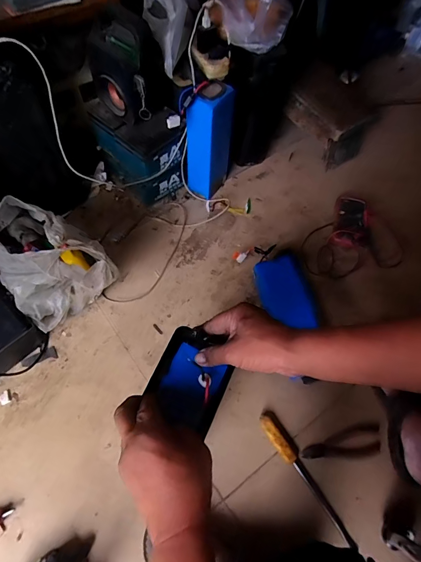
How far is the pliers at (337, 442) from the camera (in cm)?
66.6
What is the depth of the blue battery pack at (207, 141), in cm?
84.1
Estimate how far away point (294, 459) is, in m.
0.627
